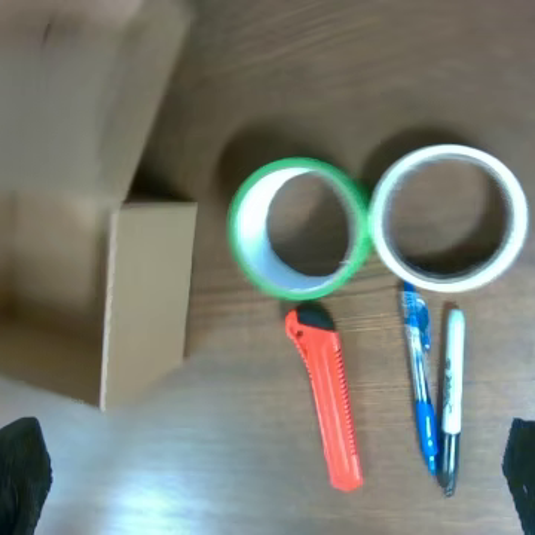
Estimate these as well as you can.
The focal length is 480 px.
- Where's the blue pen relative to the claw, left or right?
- right
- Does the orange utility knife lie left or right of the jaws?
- right
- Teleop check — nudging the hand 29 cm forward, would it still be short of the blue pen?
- no
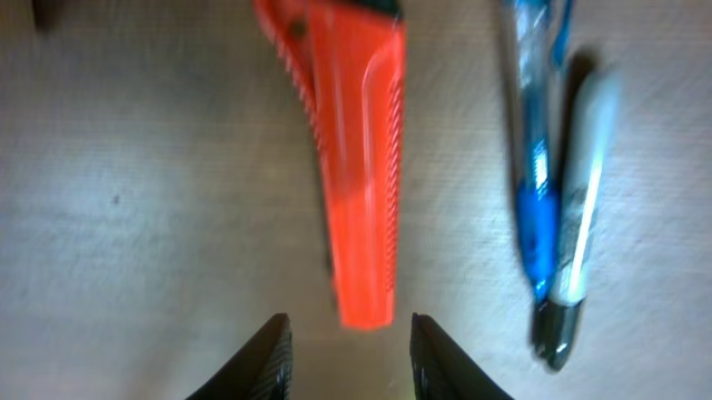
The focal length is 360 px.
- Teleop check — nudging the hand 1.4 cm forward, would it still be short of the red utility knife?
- yes
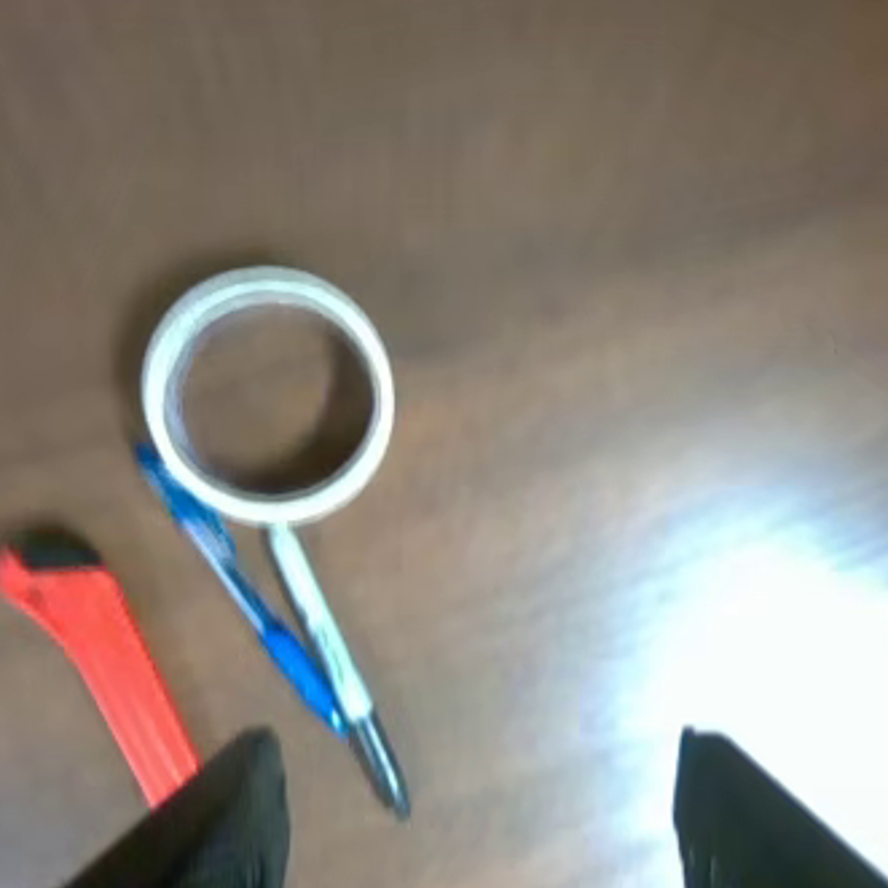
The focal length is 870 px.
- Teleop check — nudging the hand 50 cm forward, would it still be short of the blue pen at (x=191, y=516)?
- no
